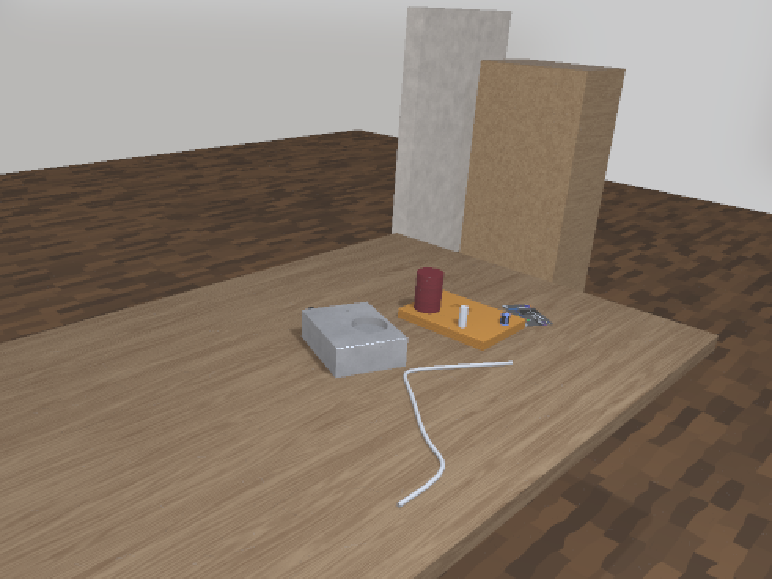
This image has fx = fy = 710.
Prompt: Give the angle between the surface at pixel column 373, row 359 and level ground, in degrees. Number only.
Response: 90

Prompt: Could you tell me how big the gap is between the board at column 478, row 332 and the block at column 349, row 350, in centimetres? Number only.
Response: 7.0

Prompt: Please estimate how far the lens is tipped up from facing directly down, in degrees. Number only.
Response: 68

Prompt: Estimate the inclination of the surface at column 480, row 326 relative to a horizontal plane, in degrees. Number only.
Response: 0

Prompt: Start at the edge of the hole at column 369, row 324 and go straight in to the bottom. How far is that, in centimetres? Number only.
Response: 1.2

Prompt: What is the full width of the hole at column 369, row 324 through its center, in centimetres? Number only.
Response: 5.4

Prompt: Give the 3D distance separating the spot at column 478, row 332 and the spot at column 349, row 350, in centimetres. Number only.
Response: 23.6

